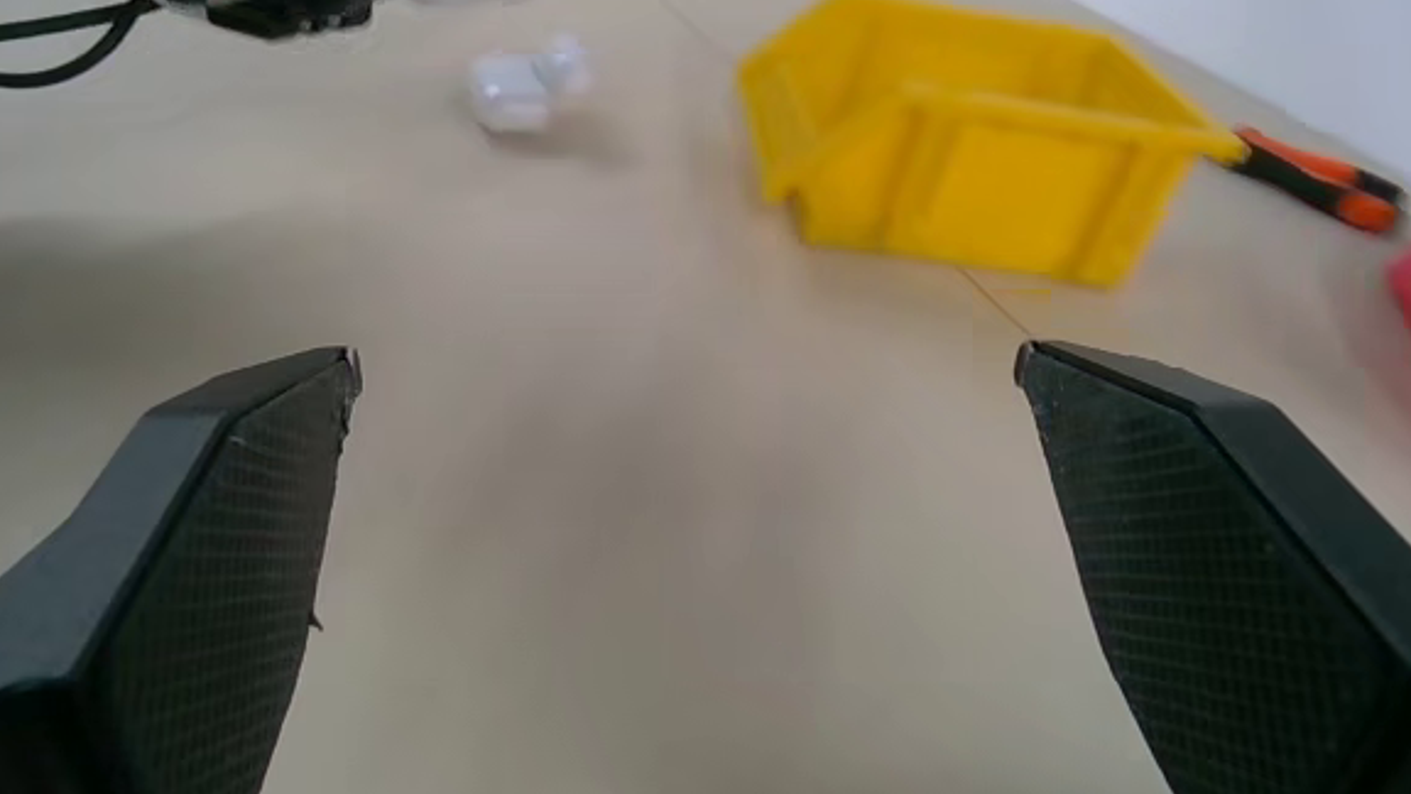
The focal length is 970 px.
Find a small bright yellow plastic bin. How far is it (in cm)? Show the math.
Location: (976, 145)
Opposite edges: (743, 103), (1189, 169)
Apparent size = √((1189 − 743)² + (169 − 103)²) = 451 px
True size ≈ 19.8 cm
Distance = focal length × true size / apparent size = 970 × 19.8 / 451 = 42.6 cm
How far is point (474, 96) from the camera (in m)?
0.44
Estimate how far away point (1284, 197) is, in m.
0.56
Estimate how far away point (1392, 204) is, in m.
0.52
